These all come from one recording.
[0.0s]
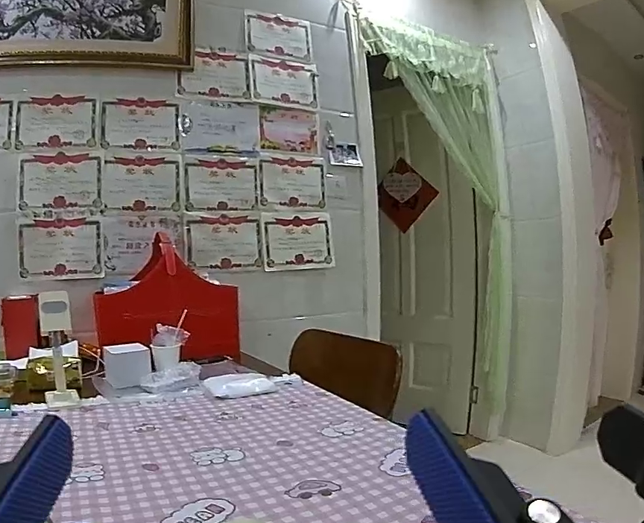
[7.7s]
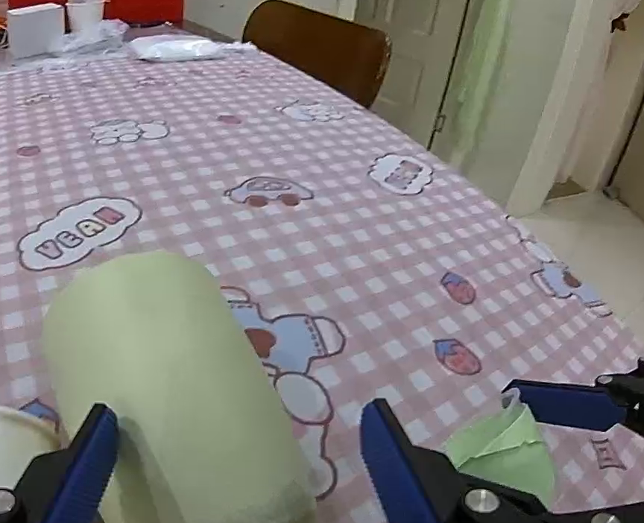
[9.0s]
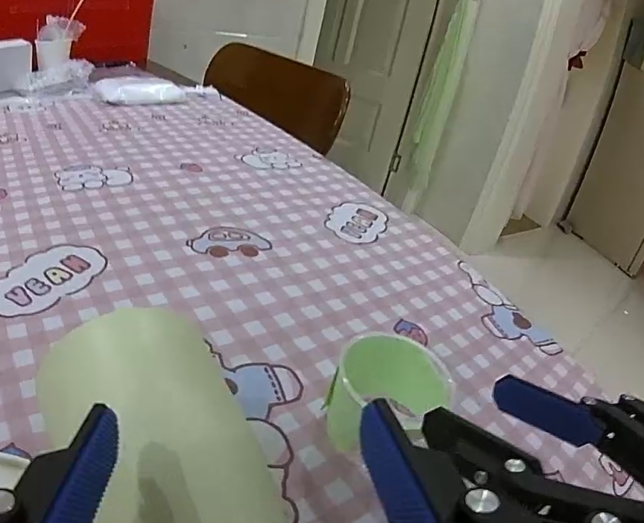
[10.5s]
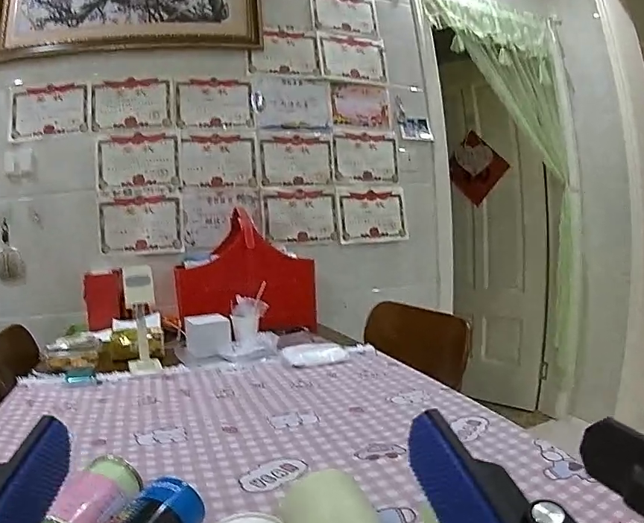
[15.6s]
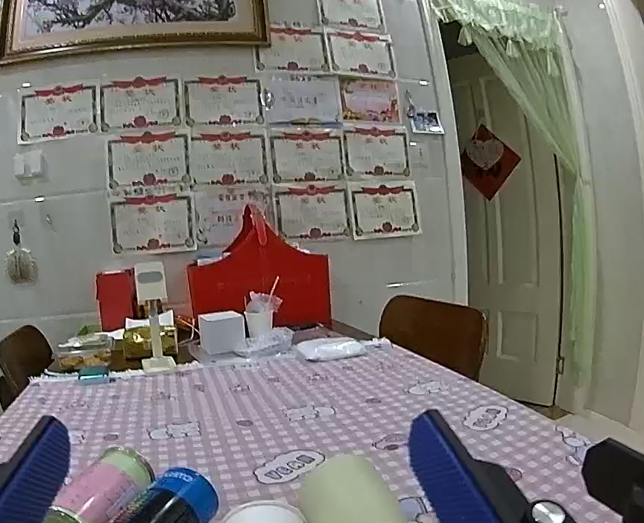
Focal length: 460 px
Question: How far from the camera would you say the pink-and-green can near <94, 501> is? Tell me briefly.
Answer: Roughly 0.31 m.

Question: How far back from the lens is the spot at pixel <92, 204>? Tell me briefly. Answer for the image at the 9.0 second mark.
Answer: Depth: 0.37 m.

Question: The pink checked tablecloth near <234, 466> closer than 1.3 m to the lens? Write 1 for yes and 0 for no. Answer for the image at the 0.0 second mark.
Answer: 1

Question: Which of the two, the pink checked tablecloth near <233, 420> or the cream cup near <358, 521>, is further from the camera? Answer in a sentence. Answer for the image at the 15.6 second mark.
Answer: It's the pink checked tablecloth.

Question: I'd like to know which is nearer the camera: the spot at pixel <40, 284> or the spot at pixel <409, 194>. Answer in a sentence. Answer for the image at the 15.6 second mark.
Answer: That would be the spot at pixel <40, 284>.

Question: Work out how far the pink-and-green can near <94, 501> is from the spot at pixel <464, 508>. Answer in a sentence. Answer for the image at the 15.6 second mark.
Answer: That's roughly 0.35 m.

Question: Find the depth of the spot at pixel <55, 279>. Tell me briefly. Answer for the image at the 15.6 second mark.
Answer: 1.30 m from the camera.

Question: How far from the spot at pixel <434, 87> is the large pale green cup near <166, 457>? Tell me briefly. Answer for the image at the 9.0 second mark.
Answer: ~2.17 m

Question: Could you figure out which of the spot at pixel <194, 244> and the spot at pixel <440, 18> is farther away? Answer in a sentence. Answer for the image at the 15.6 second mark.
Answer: The spot at pixel <440, 18> is further away.

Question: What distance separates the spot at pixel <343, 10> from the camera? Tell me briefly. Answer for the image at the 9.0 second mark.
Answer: Close to 2.12 m.

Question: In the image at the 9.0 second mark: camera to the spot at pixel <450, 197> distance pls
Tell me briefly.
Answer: Roughly 2.29 m from the viewpoint.

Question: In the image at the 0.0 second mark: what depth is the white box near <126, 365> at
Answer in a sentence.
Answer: It's about 0.96 m away.

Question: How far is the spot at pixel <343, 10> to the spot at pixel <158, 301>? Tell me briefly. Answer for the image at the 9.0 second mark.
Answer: 2.26 m

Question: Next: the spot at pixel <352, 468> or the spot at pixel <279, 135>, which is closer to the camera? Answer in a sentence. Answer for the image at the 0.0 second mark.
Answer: The spot at pixel <352, 468> is nearer.

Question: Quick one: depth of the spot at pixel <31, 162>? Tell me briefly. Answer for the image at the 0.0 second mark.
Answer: 1.20 m or so.

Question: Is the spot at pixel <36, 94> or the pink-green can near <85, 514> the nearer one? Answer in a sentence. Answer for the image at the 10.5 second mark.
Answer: The pink-green can near <85, 514> is closest.

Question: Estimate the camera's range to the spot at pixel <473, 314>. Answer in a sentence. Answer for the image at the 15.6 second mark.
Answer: That's 1.04 m.

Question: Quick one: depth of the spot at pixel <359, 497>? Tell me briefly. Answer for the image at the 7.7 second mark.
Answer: Roughly 0.18 m from the viewpoint.

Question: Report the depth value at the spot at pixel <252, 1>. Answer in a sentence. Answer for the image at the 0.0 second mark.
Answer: I'd estimate 1.59 m.

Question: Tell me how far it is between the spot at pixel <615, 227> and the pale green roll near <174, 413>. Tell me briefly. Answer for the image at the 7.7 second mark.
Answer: Roughly 3.06 m.

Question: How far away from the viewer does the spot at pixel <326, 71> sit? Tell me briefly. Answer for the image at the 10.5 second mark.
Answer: Around 1.61 m.

